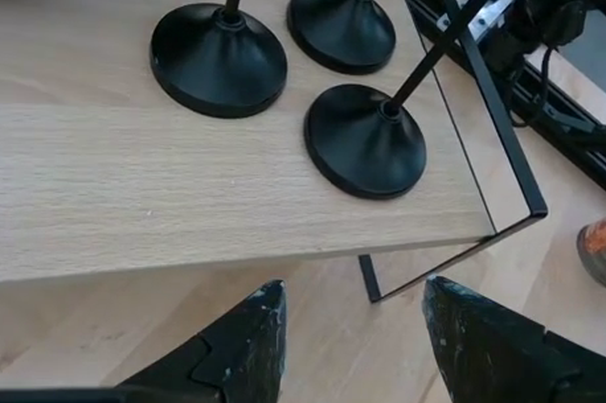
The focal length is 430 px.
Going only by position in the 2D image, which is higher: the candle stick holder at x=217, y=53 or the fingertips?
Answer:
the candle stick holder at x=217, y=53
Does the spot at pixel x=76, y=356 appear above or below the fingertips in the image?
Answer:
below
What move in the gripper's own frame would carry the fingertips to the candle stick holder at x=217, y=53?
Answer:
left 5.7 centimetres, up 6.0 centimetres, forward 12.3 centimetres
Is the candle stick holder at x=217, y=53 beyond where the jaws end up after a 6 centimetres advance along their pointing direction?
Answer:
yes
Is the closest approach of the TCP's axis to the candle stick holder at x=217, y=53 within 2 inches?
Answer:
no
